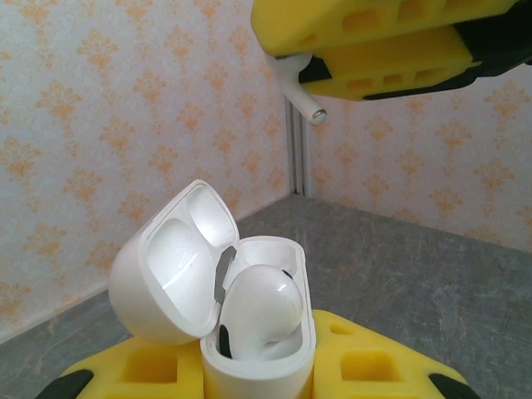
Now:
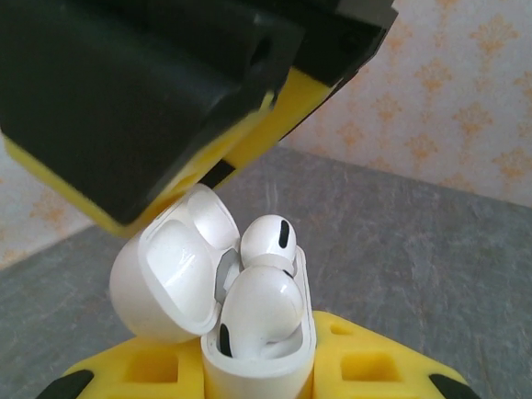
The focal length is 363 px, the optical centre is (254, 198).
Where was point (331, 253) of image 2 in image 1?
[360, 303]
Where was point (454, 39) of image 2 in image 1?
[471, 102]
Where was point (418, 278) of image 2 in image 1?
[445, 329]
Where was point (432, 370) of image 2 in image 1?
on the gripper
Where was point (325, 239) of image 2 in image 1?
[355, 289]
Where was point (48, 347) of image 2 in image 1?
hidden
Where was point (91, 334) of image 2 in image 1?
hidden
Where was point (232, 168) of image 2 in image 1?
moved
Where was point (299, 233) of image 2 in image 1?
[329, 283]
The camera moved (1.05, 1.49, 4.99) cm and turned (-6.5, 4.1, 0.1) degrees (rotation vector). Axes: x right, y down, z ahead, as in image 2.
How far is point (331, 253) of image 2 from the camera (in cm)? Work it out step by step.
In image 1: (360, 303)
Lens distortion: small
Without the rotation = (360, 303) rotated by (6.5, -4.1, -0.1) degrees = (330, 258)
Disparity in y = 258 - 253 = 5 px, too small to triangulate
Depth by eye ≈ 45.3 cm
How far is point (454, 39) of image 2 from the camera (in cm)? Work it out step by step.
In image 1: (471, 102)
Lens distortion: small
Without the rotation = (471, 102) rotated by (6.5, -4.1, -0.1) degrees = (444, 61)
Disparity in y = 61 - 39 = 22 px
Pixels from centre = 61 - 198 = -137 px
Depth = (focal length · move down - pixels from centre · move ahead) / disparity = (363 · 1.49 - (-137) · 4.99) / 22 = (540.87 - (-683.63)) / 22 = 1224.5 / 22 = 55.7 cm
